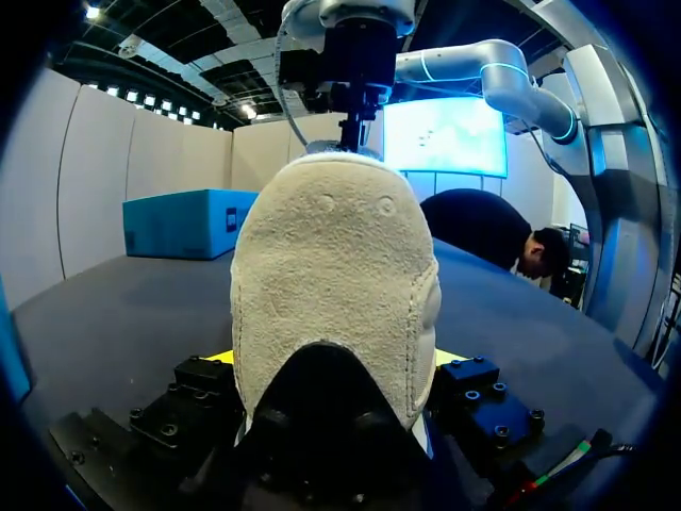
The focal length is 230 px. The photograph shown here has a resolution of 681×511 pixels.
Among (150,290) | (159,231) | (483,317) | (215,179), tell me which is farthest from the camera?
(215,179)

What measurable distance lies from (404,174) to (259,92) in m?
4.813

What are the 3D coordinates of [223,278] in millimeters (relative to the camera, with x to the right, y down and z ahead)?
(-173, 27, 309)

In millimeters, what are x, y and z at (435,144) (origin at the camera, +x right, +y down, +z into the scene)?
(759, -907, 1469)

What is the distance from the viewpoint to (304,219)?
0.061 m

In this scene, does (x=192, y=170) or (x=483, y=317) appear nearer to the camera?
(x=483, y=317)

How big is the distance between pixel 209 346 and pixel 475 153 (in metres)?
1.797

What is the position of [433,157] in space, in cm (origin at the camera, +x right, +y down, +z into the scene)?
(74.1, -80.5, 150.8)

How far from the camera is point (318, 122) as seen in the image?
2.124m

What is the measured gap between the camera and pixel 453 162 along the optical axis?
4.642 feet

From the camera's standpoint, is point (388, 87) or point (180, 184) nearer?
point (388, 87)

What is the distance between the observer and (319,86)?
0.549 feet

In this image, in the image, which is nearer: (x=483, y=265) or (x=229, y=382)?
(x=229, y=382)

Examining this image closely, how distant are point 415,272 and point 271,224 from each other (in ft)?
0.143

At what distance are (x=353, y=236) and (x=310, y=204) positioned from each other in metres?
0.015

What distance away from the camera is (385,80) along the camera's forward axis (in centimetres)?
15.0

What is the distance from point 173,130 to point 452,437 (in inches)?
109.63

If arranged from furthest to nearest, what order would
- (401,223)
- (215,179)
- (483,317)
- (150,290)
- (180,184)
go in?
(215,179), (180,184), (150,290), (483,317), (401,223)

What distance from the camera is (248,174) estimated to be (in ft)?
8.201

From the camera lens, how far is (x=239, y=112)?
4.653 metres

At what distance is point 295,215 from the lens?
0.061 m

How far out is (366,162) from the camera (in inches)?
2.42

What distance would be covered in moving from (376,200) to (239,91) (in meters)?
6.212
